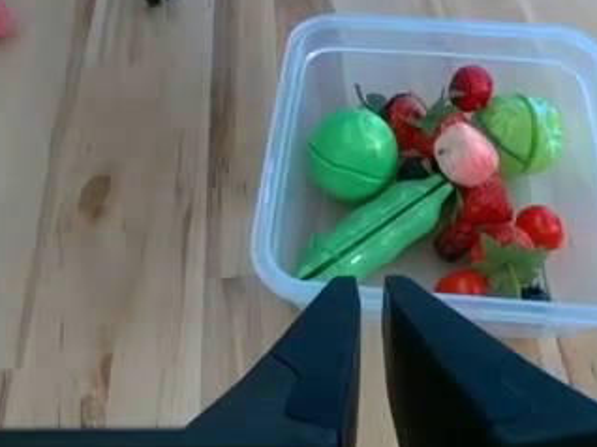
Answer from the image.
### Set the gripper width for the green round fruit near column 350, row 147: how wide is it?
5.3 cm

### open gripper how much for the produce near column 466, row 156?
3.6 cm

